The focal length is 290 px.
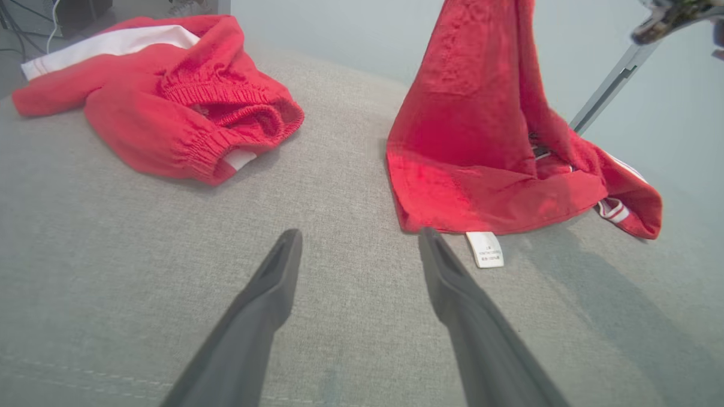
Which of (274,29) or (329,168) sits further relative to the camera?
(274,29)

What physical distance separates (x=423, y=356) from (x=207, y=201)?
0.569 feet

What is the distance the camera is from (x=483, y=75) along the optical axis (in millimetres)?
230

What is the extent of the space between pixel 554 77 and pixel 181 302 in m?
0.948

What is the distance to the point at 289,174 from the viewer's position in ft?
0.773

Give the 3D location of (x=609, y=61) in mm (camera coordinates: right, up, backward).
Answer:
(635, 366, -738)

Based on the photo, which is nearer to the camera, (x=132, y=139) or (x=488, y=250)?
(x=132, y=139)

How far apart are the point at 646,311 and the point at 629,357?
2.41 inches

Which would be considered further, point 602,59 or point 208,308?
point 602,59

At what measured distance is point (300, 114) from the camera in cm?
26.3

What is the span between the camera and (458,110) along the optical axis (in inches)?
9.85

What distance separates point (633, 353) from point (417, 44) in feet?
2.400

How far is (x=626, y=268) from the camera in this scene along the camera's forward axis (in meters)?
0.279

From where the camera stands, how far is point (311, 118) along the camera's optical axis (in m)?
0.301

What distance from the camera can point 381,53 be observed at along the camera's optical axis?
0.756m

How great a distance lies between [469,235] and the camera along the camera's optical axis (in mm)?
243

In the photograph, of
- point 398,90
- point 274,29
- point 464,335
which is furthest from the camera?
point 274,29

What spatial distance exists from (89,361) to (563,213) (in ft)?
1.175

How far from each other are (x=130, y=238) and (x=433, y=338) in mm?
195

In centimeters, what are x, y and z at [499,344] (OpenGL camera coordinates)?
(2.9, -3.0, -6.0)

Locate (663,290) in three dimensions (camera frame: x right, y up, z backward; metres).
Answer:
(0.303, -0.087, -0.276)

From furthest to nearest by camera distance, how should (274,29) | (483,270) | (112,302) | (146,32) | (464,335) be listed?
(274,29), (146,32), (483,270), (112,302), (464,335)

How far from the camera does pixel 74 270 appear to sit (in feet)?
0.507
